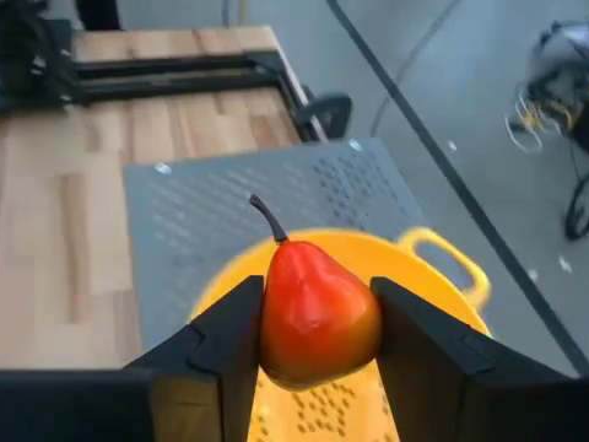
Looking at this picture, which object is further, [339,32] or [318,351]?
[339,32]

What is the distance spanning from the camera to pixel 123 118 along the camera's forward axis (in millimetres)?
564

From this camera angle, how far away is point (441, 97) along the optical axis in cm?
227.5

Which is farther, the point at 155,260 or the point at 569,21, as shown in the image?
the point at 569,21

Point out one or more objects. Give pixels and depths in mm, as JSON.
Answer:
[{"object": "small red-orange toy pear", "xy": [314, 312], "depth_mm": 87}]

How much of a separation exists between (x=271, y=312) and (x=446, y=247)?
0.540ft

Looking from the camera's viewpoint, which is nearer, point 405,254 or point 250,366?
point 250,366

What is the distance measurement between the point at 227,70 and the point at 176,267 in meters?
0.469

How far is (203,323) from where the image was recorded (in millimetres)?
74

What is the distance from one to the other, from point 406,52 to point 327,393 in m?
2.654

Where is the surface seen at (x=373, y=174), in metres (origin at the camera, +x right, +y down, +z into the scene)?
(0.070, -0.041, 0.355)

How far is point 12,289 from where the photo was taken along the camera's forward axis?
39.8cm

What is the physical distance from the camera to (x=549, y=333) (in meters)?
1.466

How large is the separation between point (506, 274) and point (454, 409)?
5.721ft

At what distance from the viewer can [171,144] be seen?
0.549 metres

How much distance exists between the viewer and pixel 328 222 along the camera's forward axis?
1.039 feet

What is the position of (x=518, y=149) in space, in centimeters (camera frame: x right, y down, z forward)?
(117.6, -37.7, 209.7)

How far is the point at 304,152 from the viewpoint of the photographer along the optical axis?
1.168 ft
